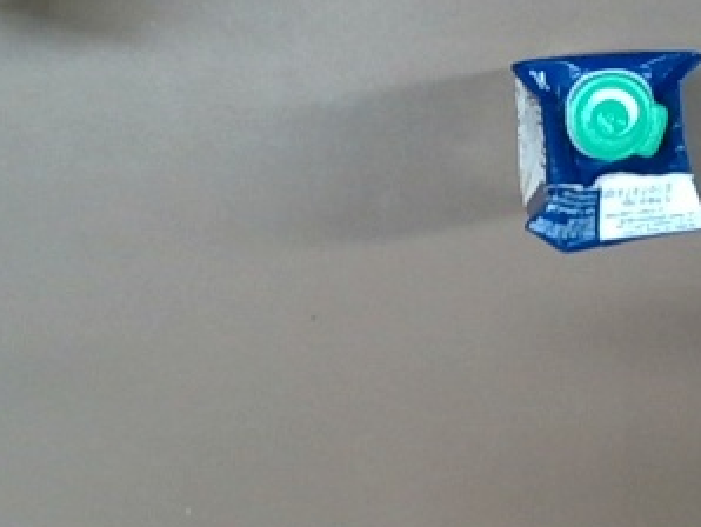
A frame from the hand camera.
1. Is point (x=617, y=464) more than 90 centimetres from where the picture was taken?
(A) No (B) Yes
(A) No
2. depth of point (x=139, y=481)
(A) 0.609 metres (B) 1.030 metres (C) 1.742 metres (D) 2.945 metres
(A) 0.609 metres
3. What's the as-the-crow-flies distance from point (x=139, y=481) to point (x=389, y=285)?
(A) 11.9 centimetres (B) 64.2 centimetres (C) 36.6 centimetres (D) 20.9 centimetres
(D) 20.9 centimetres
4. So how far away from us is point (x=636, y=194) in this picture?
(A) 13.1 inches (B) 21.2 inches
(A) 13.1 inches
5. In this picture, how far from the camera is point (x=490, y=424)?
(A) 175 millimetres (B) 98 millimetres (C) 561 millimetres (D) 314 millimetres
(C) 561 millimetres
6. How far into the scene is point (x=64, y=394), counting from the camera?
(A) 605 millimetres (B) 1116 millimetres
(A) 605 millimetres
